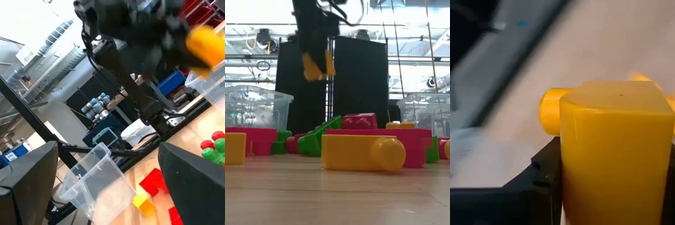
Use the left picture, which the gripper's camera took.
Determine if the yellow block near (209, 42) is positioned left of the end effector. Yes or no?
no
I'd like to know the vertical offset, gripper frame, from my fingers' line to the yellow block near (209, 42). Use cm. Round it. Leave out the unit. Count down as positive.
-5
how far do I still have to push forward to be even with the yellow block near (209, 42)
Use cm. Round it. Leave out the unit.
25
